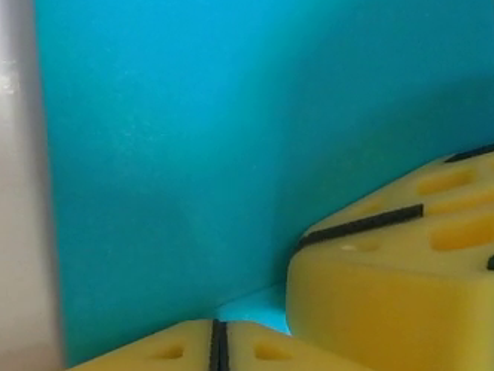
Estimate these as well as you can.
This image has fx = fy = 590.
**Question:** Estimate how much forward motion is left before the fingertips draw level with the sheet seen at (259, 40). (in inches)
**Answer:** 0.9 in

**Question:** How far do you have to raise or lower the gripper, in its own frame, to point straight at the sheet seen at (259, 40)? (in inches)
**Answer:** up by 1.7 in

